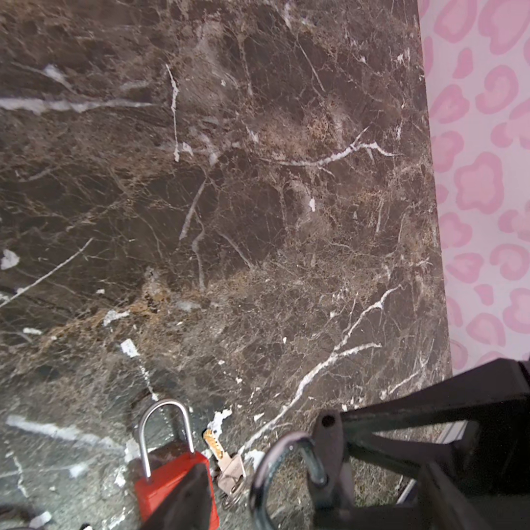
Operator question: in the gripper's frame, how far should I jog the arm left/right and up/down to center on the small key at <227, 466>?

5.8 cm to the left, 12.2 cm down.

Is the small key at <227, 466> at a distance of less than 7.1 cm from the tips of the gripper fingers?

No.

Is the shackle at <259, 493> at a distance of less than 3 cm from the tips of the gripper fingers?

Yes.

